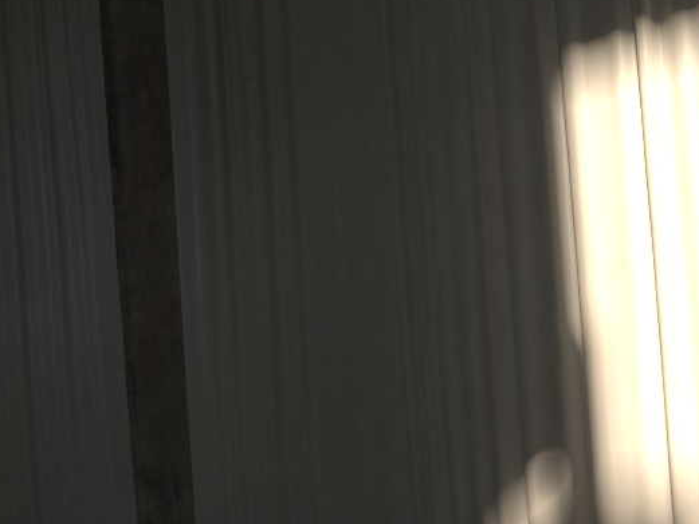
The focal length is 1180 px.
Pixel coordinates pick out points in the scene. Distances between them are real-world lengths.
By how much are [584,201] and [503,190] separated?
0.75 metres

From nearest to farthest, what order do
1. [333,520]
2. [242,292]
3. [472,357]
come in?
[472,357], [333,520], [242,292]

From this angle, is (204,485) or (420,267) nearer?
(420,267)

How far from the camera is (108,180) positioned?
12065 millimetres

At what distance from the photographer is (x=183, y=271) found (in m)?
11.2

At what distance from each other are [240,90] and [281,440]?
3.18 metres

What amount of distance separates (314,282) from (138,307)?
2483 mm

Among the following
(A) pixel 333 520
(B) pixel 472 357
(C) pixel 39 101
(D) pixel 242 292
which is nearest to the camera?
(B) pixel 472 357

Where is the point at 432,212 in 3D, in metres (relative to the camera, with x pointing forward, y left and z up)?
(9.42, -0.64, 0.37)

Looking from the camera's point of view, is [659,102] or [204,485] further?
[204,485]

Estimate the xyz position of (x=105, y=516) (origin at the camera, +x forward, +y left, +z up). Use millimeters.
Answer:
(11728, 2496, -2585)

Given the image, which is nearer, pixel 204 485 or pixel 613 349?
pixel 613 349

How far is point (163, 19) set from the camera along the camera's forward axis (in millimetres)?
11919

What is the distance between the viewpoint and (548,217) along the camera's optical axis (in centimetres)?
875

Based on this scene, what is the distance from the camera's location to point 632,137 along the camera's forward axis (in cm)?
847

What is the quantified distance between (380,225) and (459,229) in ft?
2.59

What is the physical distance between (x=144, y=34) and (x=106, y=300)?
266 cm

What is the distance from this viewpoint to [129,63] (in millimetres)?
12200

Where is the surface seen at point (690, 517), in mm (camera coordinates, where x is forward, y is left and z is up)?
(7835, -2279, -1708)

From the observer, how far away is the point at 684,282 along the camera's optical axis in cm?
814

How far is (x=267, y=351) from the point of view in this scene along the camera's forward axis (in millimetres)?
10359

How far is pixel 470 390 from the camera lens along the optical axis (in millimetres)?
9025

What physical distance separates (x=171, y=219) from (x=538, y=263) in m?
4.23
